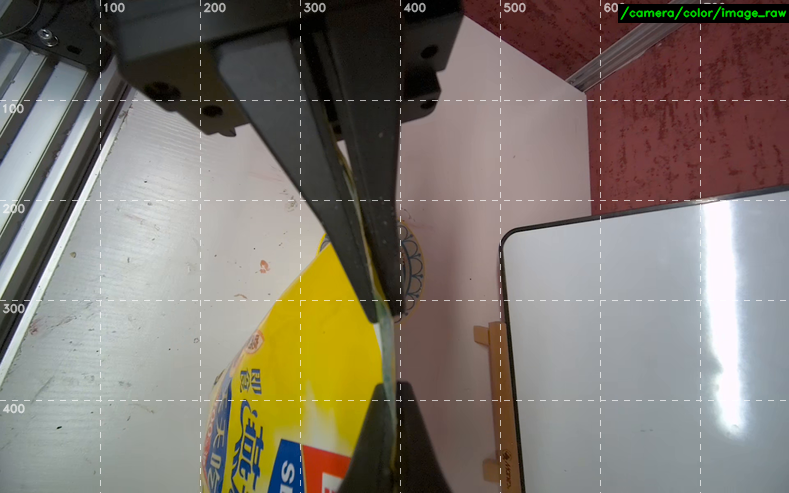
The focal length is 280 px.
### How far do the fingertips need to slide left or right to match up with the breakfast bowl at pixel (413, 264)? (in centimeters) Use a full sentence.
The side-to-side move that centers the gripper on the breakfast bowl at pixel (413, 264) is 2.5 cm right.

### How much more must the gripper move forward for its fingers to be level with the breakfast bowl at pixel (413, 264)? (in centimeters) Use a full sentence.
The breakfast bowl at pixel (413, 264) lies ahead of the gripper tips, along the gripper axis, by 21.0 cm.

